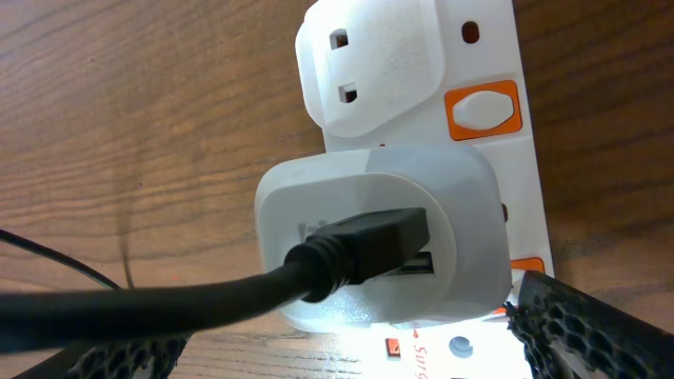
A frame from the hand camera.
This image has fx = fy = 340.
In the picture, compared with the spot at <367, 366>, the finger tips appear higher.
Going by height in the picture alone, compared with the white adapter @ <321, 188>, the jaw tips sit lower.
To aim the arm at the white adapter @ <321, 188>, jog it 0.3cm left and 3.5cm up.
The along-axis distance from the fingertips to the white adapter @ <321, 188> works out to 0.8cm.
